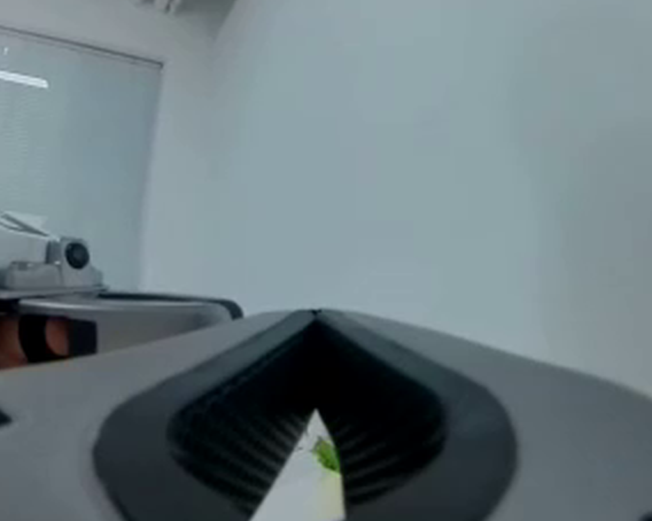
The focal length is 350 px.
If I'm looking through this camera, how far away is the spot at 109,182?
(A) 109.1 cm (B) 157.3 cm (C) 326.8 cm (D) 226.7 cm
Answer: B
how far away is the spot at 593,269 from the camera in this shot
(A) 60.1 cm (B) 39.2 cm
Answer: B
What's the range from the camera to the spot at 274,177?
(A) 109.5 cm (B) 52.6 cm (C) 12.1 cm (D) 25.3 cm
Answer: A
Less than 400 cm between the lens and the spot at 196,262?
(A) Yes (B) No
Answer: A
